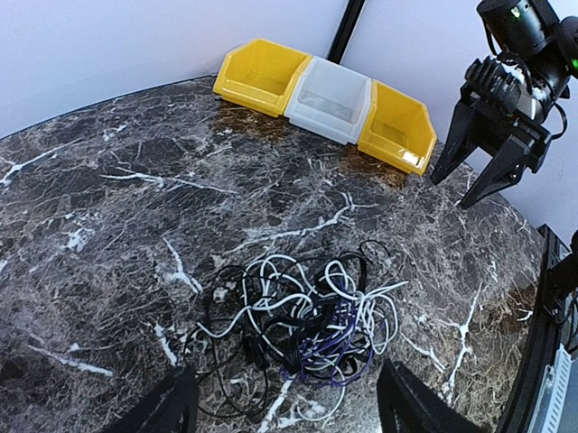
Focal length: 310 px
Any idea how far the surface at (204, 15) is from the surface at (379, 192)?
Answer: 43.3 centimetres
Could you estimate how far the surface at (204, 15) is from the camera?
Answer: 46.5 centimetres
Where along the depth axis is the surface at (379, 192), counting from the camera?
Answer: 44.0 centimetres
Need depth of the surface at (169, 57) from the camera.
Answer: 48.3 centimetres
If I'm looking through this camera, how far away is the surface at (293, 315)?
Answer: 27.4 centimetres
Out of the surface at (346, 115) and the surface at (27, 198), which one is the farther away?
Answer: the surface at (346, 115)
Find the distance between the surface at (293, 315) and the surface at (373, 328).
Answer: 8.8 centimetres
